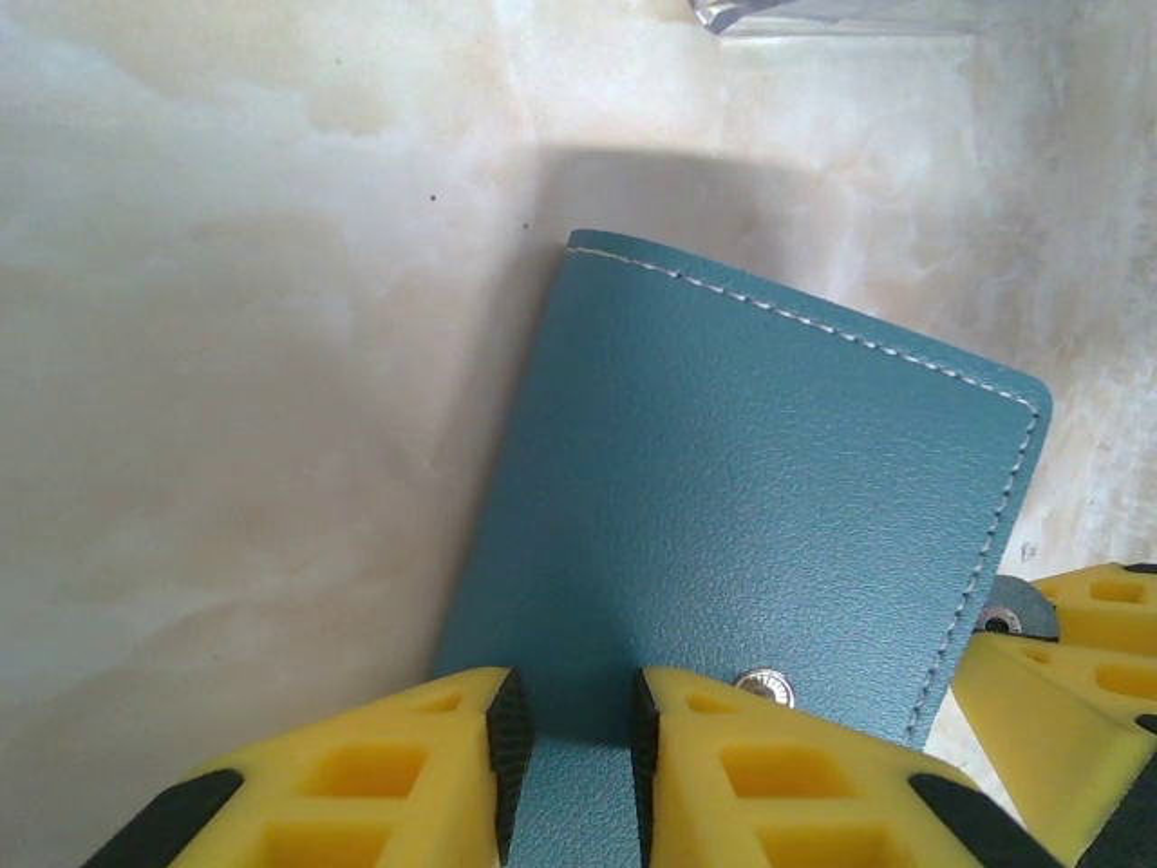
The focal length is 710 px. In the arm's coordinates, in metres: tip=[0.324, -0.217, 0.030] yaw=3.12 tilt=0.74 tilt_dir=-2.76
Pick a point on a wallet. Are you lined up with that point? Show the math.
Wallet: at (752, 474)
Spot straight below the gripper: (572, 699)
Gap right in the picture: about 0.019 m
Gap up in the picture: about 0.029 m
Picture right, in the arm's axes = (cos(yaw), sin(yaw)) = (cos(3.12), sin(3.12)) = (-1.000, 0.022)
Picture up, in the arm's axes = (-sin(yaw), cos(yaw)) = (-0.022, -1.000)
Move = gap right * picture right + gap up * picture up = 0.019 * (-1.000, 0.022) + 0.029 * (-0.022, -1.000) = (-0.020, -0.029) m
Goal = tip + move = (0.324, -0.217) + (-0.020, -0.029) = (0.304, -0.246) m
Length of the move = sqrt((-0.020)^2 + (-0.029)^2) = 0.035 m
Lined up (within 0.02 m)? 0.035 >= 0.02, so no
